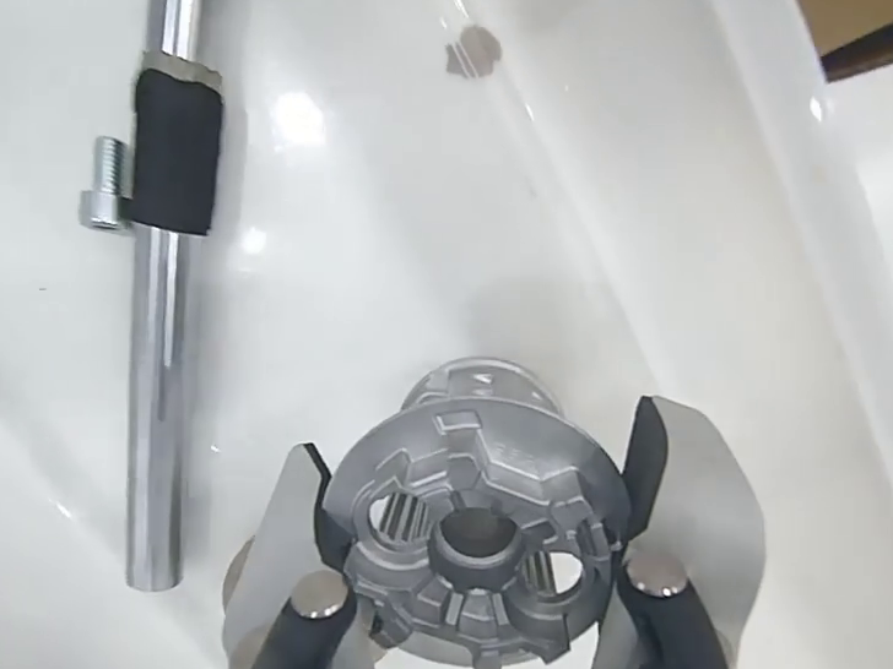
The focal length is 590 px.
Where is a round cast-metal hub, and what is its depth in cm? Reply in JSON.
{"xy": [476, 559], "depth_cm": 11.1}
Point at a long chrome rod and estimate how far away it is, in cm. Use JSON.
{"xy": [161, 325], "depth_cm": 15.5}
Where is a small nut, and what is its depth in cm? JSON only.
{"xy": [471, 49], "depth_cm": 14.6}
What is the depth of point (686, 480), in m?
0.100
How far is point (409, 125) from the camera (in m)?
0.151
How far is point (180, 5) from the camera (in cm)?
13.0
